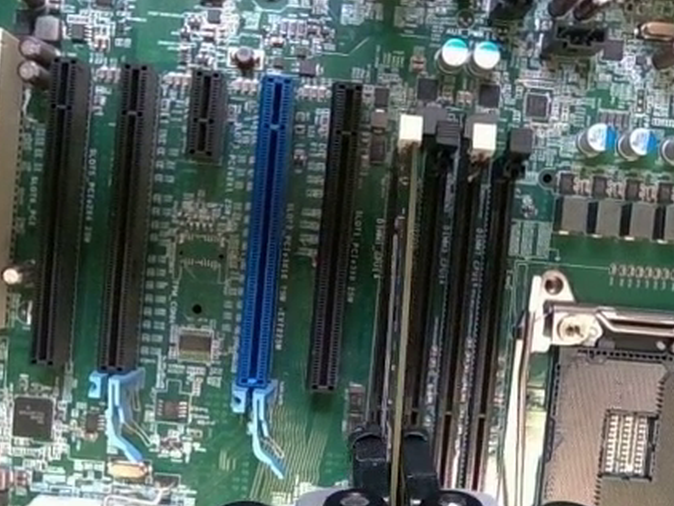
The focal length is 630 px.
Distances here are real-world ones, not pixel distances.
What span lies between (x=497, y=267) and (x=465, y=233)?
0.014m

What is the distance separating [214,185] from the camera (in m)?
0.190

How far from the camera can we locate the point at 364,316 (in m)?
0.190

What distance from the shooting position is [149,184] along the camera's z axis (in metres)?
0.188

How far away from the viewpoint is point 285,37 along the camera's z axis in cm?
19.1

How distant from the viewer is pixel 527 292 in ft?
0.625

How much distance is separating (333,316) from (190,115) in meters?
0.071

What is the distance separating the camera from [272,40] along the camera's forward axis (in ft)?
0.624

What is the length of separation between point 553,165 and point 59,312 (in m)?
0.153

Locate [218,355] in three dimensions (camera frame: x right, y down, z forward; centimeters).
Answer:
(-3.6, 3.1, 19.0)

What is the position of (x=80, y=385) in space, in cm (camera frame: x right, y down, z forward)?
(-7.8, 4.0, 18.9)

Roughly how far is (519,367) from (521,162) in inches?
2.42

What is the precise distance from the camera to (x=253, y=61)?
7.45 inches

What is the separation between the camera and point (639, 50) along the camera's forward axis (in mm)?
192
